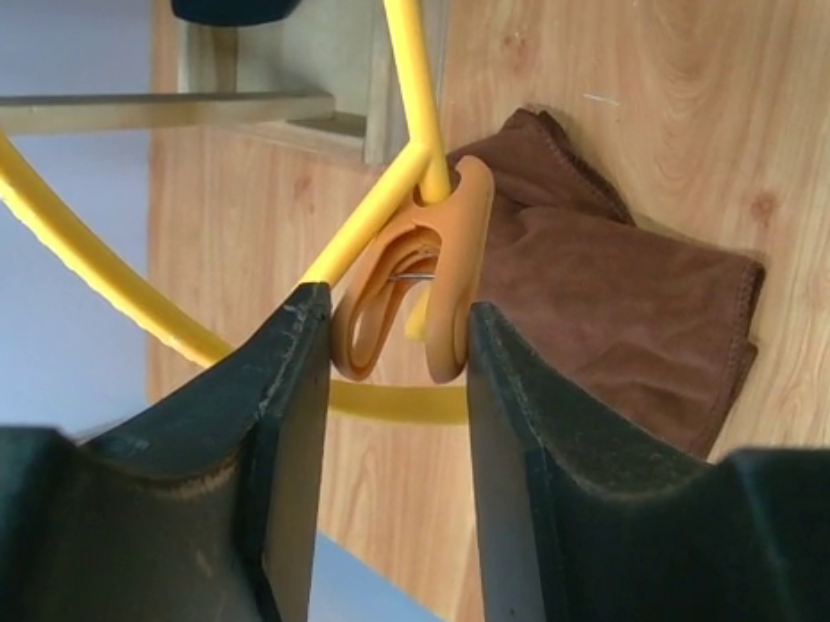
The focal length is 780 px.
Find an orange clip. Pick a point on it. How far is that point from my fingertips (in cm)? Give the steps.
Where the fingertips would meet: at (401, 310), depth ≈ 14.9 cm
Orange clip: at (431, 233), depth ≈ 15.4 cm
Forward = object depth - fingertip depth = 15.4 - 14.9 = 0.5 cm
Right of the fingertips ≈ 0.6 cm
Down from the fingertips ≈ -1.5 cm
Straight-line distance = sqrt(forward^2 + right^2 + down^2) = sqrt(0.5^2 + 0.6^2 + (-1.5)^2) = 1.7 cm
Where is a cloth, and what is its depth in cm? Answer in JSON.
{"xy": [626, 299], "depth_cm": 38.8}
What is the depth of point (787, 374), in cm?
37.7
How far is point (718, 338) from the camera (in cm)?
37.2
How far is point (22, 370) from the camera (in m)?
0.733
